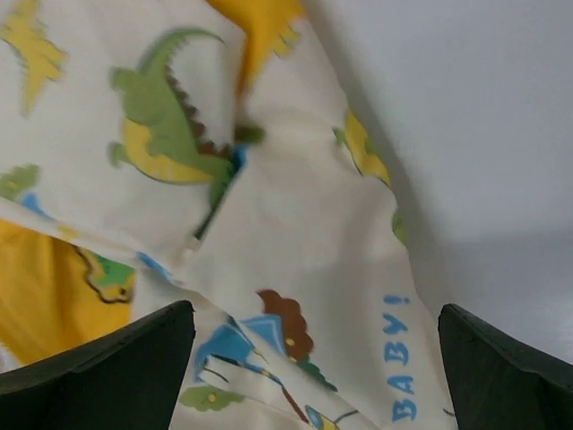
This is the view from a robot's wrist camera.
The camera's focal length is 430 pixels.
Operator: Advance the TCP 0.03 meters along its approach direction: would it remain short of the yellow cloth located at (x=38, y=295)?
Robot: yes
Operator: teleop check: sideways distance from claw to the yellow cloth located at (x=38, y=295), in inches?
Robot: 6.5 inches to the left
